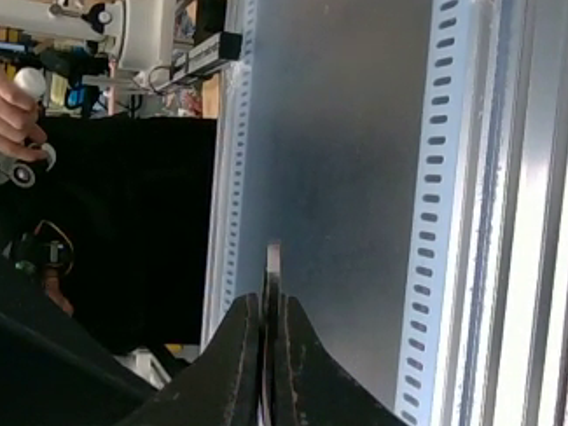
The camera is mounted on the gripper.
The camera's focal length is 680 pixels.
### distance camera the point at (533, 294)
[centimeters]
31.7 cm or so.

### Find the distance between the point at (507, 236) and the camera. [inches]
Estimated at 13.2 in.

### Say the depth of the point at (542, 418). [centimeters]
Looks like 30.5 cm.

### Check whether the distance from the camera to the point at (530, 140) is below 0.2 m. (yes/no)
No.

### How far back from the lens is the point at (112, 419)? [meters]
0.165 m or so.

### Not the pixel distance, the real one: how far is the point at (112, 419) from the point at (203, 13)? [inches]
The distance is about 30.7 in.

